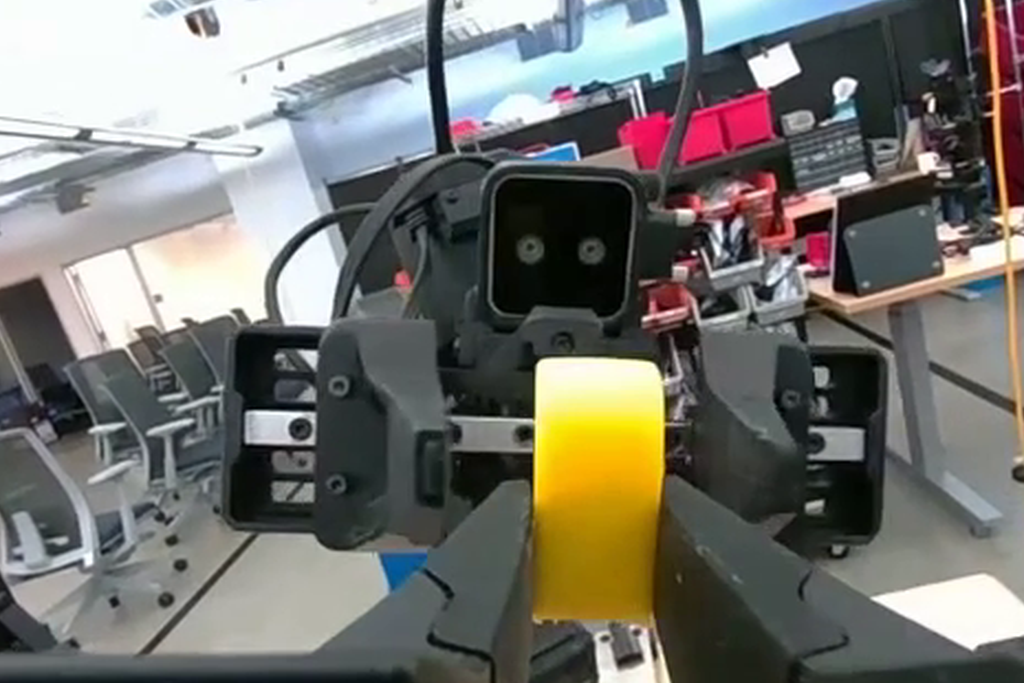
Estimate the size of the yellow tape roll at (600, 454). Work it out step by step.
Real size ≈ 3.5 cm
Edges: (594, 617), (601, 359)
Size in the image = √((601 - 594)² + (617 - 359)²) = 258 px
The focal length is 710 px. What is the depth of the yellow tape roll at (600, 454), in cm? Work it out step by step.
Depth = focal length × real size / size in the image = 710 × 3.5 / 258 = 9.6 cm
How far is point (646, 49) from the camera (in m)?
4.624
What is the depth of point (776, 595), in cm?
6.8
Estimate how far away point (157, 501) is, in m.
3.561
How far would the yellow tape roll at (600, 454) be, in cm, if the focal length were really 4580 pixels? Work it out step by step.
Depth = focal length × real size / size in the image = 4580 × 3.5 / 258 = 62.1 cm
